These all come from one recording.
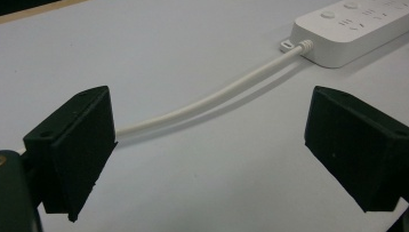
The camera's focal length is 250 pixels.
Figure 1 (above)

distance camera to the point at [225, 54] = 30 cm
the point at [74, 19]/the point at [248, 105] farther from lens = the point at [74, 19]
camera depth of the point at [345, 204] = 16 cm
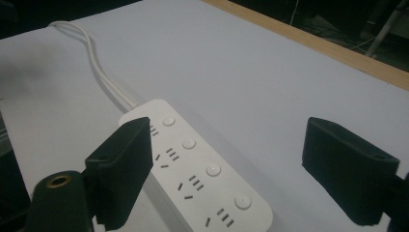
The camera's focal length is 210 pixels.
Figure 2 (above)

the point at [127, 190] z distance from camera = 7 cm
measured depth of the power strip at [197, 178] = 21 cm
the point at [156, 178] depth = 21 cm
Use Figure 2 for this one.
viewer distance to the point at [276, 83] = 35 cm
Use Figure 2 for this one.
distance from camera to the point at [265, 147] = 27 cm
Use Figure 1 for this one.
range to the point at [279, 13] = 37 cm
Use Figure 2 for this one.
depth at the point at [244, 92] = 34 cm
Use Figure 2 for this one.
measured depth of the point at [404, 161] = 26 cm
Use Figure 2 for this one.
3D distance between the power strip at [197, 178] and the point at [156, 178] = 4 cm
